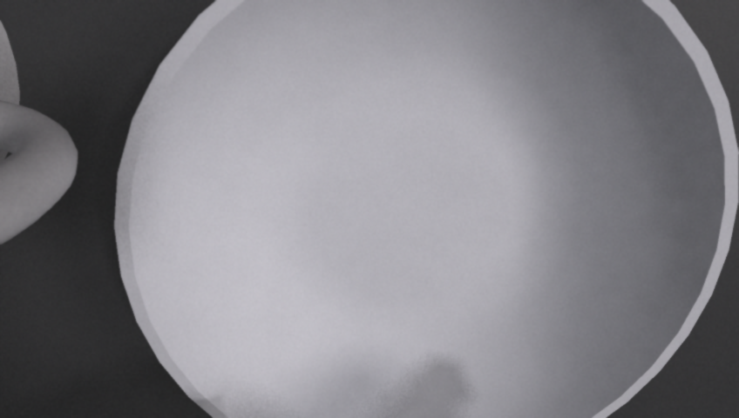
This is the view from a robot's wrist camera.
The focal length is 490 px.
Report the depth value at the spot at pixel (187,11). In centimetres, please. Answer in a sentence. From the viewpoint of this photo, the spot at pixel (187,11) is 12.1cm away.
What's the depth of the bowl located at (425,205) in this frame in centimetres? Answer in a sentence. In this image, the depth of the bowl located at (425,205) is roughly 14.0cm.
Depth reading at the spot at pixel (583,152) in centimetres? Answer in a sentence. In this image, the depth of the spot at pixel (583,152) is roughly 13.1cm.
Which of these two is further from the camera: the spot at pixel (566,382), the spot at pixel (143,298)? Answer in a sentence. Between the spot at pixel (566,382) and the spot at pixel (143,298), the more distant from the lens is the spot at pixel (566,382).
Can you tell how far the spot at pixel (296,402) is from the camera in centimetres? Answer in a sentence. In camera coordinates, the spot at pixel (296,402) has a depth of 14.1cm.
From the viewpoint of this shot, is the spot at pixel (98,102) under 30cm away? yep
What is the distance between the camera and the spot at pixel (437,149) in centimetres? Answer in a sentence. In this image, the depth of the spot at pixel (437,149) is roughly 13.4cm.
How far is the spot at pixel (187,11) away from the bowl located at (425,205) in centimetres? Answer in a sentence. The direct distance between the spot at pixel (187,11) and the bowl located at (425,205) works out to 7.9cm.
